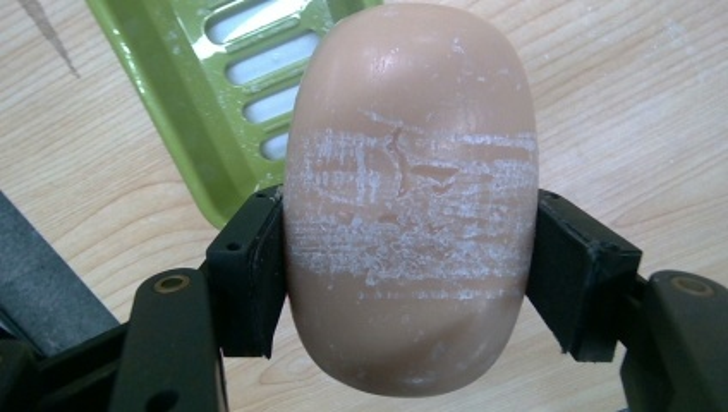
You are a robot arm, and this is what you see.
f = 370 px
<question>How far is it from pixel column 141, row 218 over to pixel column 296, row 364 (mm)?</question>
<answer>119 mm or so.</answer>
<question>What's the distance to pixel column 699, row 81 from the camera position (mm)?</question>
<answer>I'd estimate 163 mm.</answer>
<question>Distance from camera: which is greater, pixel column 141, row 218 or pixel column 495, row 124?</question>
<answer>The farther one is pixel column 141, row 218.</answer>
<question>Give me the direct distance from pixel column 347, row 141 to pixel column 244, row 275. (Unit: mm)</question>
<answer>Looks like 30 mm.</answer>
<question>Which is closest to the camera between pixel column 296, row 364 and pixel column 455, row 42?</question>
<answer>Going with pixel column 455, row 42.</answer>
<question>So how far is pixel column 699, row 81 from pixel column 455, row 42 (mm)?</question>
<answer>Estimated: 164 mm.</answer>
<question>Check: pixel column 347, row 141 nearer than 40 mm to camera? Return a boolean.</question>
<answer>false</answer>
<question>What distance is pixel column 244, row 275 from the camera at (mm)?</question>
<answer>Maybe 65 mm.</answer>
